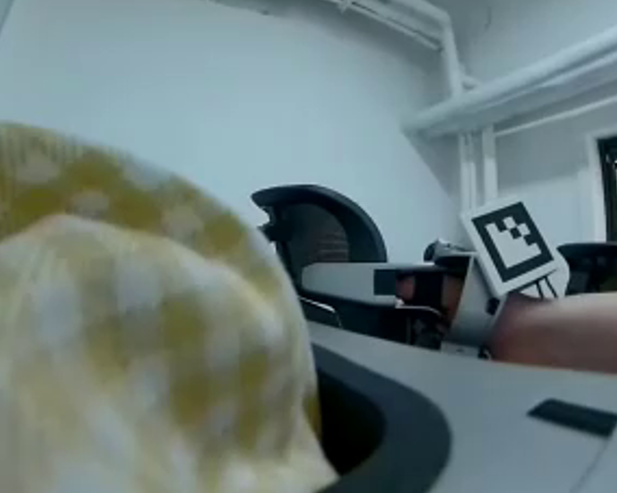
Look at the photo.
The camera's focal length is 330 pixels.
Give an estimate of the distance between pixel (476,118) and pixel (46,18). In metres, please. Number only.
2.916

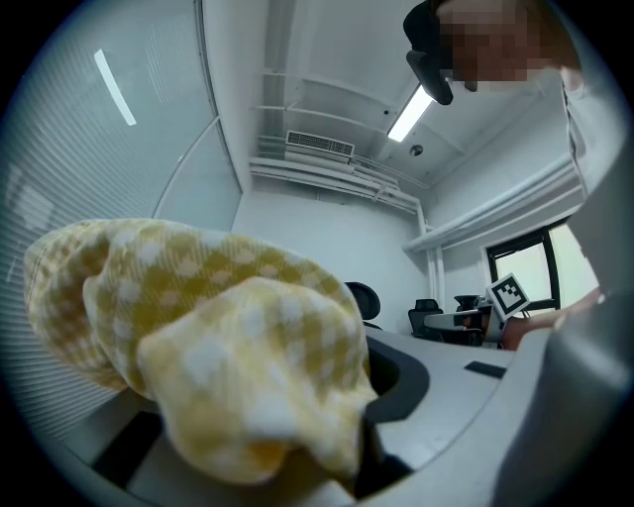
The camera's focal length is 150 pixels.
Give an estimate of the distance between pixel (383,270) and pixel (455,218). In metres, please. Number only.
1.477

